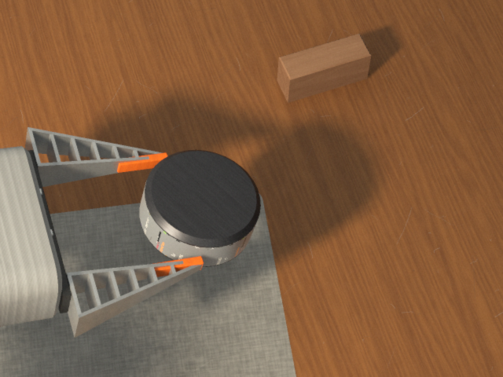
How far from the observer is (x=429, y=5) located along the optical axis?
1.137 metres

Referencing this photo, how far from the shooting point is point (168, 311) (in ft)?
3.186

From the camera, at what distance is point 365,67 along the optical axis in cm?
107.5

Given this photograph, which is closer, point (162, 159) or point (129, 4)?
point (162, 159)

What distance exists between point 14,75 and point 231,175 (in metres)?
0.282

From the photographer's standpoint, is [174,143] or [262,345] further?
[174,143]

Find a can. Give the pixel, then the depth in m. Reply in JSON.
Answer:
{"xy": [200, 206], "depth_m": 0.877}

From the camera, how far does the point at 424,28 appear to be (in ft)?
3.684

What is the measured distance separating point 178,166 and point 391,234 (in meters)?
0.212

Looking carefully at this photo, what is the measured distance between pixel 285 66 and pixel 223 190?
200mm

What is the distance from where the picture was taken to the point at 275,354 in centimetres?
95.5

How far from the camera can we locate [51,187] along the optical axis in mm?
1027

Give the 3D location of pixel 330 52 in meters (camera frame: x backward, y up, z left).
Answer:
(-1.061, 0.117, -0.068)

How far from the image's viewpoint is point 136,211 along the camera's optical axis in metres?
1.017

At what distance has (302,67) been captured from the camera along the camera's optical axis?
1052 millimetres

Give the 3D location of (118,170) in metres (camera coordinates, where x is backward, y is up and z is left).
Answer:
(-0.905, 0.013, 0.098)

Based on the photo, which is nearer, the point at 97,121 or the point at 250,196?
the point at 250,196

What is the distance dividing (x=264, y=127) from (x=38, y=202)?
0.282 m
